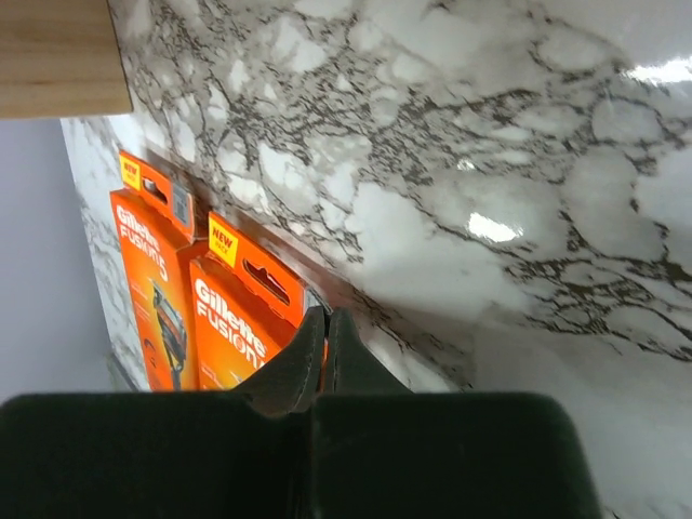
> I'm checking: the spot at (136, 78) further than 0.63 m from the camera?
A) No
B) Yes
A)
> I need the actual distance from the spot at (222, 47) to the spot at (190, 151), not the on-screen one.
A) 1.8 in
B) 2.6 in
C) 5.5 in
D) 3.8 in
B)
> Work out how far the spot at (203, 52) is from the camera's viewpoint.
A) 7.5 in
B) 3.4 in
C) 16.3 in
A)
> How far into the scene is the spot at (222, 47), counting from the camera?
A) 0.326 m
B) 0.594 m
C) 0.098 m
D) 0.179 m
D)
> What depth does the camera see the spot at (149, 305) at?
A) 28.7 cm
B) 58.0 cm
A)
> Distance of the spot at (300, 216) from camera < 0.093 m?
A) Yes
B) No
B)
